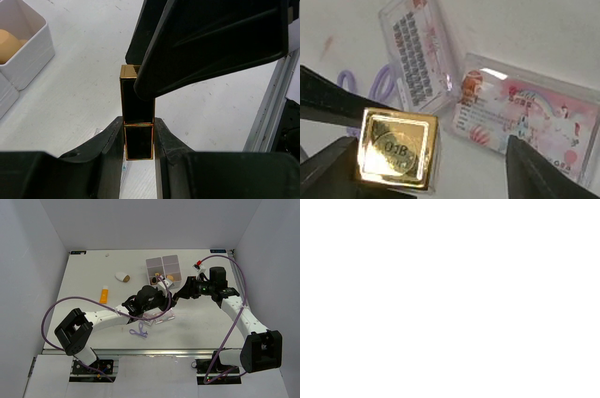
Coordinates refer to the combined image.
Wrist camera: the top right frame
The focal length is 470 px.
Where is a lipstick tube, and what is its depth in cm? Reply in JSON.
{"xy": [395, 148], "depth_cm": 13.9}
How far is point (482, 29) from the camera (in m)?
0.358
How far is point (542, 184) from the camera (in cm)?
10.2
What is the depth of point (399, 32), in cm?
40.6
